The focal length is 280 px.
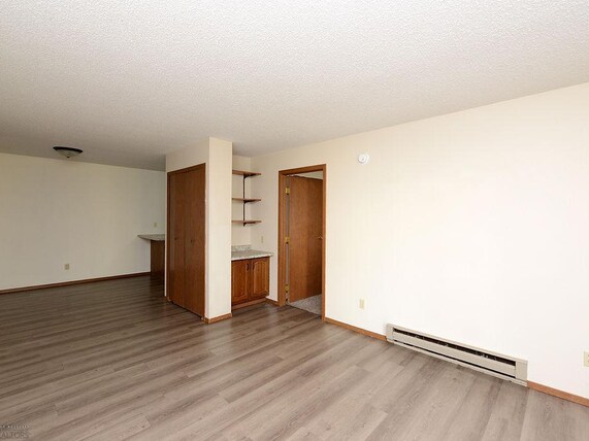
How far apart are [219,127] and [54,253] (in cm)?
449

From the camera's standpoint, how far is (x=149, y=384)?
2.30 meters

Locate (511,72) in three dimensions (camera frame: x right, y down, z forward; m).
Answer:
(1.49, -1.02, 1.92)

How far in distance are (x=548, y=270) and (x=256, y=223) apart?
147 inches

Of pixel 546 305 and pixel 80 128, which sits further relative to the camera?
pixel 80 128

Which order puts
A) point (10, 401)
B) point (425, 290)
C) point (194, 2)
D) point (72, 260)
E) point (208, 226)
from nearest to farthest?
point (194, 2)
point (10, 401)
point (425, 290)
point (208, 226)
point (72, 260)

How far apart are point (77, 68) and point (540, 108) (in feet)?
11.3

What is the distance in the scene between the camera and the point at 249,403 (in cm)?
208

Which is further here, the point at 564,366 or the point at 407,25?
the point at 564,366

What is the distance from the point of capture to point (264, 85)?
2.15 m

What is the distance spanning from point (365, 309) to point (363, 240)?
0.82 m

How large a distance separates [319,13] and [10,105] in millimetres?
2970

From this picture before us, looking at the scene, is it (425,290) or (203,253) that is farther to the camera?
(203,253)

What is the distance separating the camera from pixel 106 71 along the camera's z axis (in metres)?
1.98

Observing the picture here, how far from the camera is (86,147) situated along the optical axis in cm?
425

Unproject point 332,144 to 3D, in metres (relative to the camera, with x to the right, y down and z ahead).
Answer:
(0.50, -0.99, 3.67)

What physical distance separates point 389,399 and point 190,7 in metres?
2.78

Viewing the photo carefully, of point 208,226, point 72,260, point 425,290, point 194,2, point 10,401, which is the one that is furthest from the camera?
point 72,260

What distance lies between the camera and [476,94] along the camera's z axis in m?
2.26

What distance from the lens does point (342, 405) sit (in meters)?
2.06

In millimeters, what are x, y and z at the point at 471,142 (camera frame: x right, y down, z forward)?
(1631, -716, 2568)

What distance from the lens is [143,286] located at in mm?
5422

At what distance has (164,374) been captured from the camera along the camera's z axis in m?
2.45
